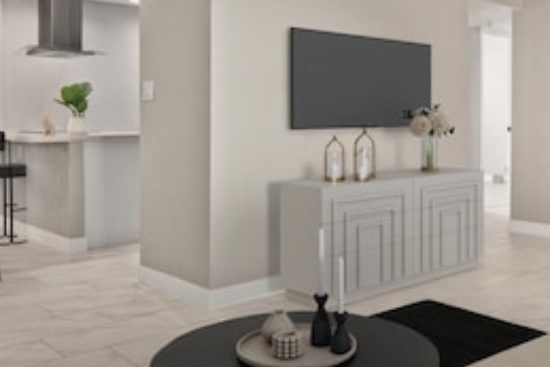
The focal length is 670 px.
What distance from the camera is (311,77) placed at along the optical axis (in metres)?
4.77

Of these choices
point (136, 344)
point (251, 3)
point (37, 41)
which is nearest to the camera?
point (136, 344)

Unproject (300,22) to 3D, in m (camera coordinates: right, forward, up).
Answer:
(0.18, 4.68, 1.16)

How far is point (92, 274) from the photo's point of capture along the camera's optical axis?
526cm

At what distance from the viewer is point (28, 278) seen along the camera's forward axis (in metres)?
5.16

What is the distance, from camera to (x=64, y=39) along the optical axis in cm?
693

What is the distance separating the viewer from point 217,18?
13.8 ft

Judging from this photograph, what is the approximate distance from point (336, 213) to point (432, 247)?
1.06m

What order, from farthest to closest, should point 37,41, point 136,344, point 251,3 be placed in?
point 37,41
point 251,3
point 136,344

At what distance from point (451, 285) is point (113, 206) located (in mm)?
3140

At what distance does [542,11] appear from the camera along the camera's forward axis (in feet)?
21.8

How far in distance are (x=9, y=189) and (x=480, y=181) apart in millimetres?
4522

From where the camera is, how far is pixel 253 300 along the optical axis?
459cm

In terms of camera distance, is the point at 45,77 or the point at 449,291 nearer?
the point at 449,291

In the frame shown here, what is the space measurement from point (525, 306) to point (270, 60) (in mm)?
2332

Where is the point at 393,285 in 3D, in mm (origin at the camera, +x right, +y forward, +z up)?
(839, 4740, -700)

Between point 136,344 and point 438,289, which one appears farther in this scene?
point 438,289

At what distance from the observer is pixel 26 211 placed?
687 cm

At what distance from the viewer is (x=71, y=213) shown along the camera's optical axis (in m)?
6.06

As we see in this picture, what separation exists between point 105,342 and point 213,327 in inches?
54.5

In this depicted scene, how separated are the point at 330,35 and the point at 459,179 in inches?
60.9

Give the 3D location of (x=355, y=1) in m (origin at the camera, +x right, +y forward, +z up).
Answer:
(0.63, 5.03, 1.42)

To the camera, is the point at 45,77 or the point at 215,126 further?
the point at 45,77
